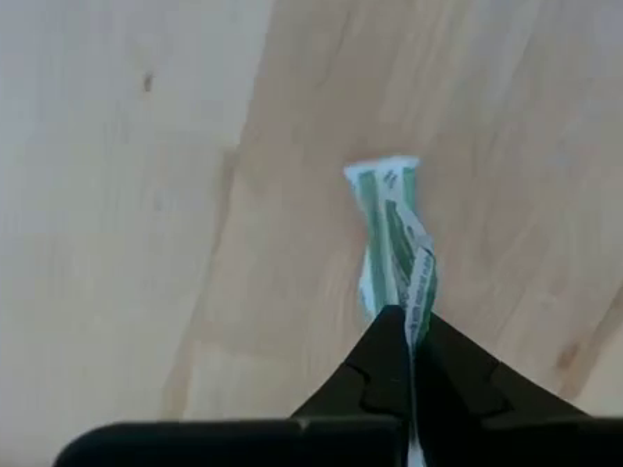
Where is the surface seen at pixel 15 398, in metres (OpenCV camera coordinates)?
(-0.138, 0.078, 0.224)

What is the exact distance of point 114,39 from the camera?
6.49 inches

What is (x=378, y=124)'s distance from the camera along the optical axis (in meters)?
0.174

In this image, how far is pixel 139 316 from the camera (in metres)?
0.207

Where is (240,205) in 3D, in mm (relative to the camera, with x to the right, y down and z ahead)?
(-28, -11, 187)

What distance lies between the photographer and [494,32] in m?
0.160

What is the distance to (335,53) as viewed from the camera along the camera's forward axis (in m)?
0.165

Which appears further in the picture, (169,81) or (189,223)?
(189,223)

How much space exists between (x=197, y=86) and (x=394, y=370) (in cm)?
13.7

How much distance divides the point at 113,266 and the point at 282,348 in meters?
0.082

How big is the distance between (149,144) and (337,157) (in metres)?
0.072

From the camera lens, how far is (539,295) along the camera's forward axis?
0.661 ft

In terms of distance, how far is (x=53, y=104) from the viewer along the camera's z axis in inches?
6.83

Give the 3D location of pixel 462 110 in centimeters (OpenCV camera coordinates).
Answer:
(5.9, -4.8, 17.1)

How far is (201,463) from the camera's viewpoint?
0.036m

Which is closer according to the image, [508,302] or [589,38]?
[589,38]

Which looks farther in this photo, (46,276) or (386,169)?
(46,276)

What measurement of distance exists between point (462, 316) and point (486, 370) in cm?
14.6

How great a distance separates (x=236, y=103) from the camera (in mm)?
172

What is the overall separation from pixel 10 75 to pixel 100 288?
0.087 metres

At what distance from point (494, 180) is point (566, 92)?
0.044 metres

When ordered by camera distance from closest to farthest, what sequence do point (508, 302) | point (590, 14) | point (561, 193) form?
point (590, 14) → point (561, 193) → point (508, 302)

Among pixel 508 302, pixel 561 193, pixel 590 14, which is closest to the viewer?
pixel 590 14
